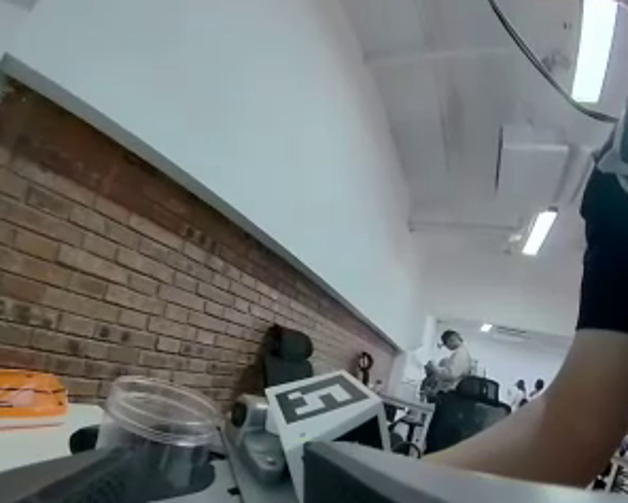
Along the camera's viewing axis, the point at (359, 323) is 2.9 meters out.
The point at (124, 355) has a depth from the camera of 0.8 meters.
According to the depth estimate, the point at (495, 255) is 4.7 meters from the camera.
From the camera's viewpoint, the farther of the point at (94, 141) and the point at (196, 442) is the point at (94, 141).
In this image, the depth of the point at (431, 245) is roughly 5.0 meters.
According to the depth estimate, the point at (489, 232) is 3.7 meters from the camera.
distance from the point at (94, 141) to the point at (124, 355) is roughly 0.6 meters
